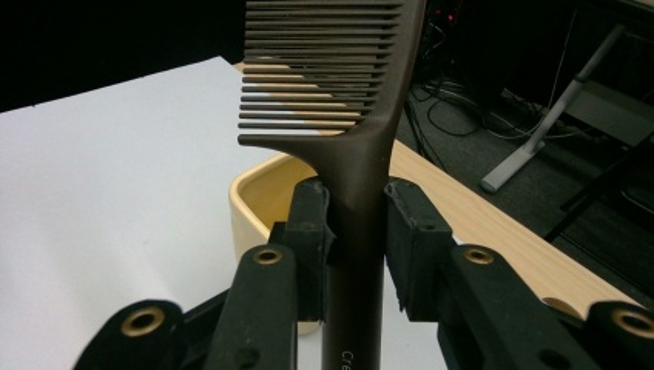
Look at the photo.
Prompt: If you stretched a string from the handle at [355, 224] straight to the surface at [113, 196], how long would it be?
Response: The distance from the handle at [355, 224] to the surface at [113, 196] is 312 mm.

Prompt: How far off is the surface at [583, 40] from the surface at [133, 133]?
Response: The vector from the surface at [133, 133] to the surface at [583, 40] has a length of 1566 mm.

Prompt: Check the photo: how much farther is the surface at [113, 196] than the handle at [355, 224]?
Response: The difference in camera distance, the surface at [113, 196] minus the handle at [355, 224], is 230 mm.

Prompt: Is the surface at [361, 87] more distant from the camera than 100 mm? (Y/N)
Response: N

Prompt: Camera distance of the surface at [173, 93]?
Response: The z-distance from the camera to the surface at [173, 93] is 439 mm.

